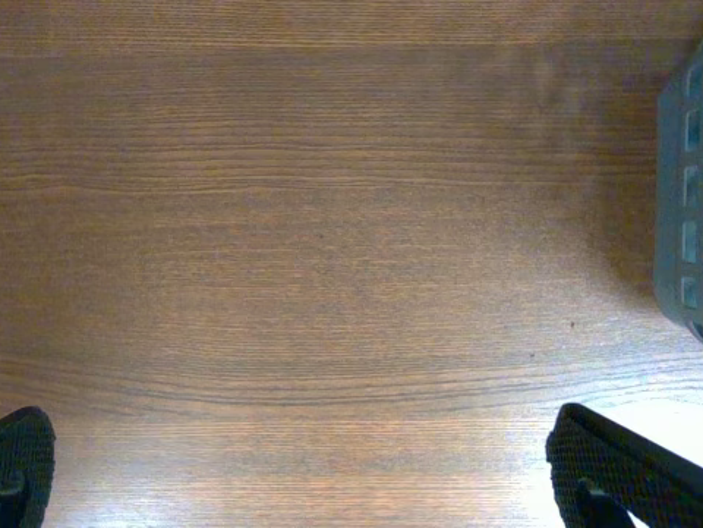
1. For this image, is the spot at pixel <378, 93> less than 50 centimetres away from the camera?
Yes
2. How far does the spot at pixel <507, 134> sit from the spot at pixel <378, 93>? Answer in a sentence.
The spot at pixel <507, 134> lies at a distance from the spot at pixel <378, 93> of about 10.0 centimetres.
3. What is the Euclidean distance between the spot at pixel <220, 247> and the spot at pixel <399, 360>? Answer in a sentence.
Measured point to point, the spot at pixel <220, 247> and the spot at pixel <399, 360> are 15.9 centimetres apart.
